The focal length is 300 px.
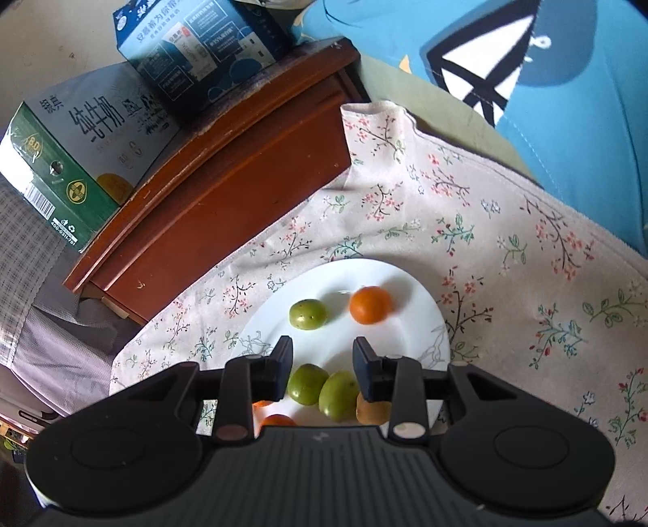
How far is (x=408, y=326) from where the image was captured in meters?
0.22

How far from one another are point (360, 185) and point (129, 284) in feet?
1.15

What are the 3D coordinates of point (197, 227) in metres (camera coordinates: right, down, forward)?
(-0.155, -0.058, 0.360)

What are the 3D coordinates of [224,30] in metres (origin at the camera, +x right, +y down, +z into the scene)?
(-0.152, -0.388, 0.349)

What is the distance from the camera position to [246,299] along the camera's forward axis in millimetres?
350

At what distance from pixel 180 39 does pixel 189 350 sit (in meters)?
0.50

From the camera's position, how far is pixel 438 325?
0.20 m

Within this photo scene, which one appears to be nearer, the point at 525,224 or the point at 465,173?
the point at 525,224

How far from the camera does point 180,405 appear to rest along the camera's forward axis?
63mm

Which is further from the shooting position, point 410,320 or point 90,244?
point 90,244

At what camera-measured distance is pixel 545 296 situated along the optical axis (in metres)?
0.16

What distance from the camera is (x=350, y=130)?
0.947 ft

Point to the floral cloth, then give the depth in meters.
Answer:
(486, 243), 0.219 meters

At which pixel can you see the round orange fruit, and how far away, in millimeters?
(371, 305), 230 millimeters

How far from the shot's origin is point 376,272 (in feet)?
0.85

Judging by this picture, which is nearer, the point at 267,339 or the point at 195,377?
the point at 195,377

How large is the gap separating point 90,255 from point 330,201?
0.32 m

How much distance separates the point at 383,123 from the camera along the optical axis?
266 mm

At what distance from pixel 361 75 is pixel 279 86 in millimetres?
99
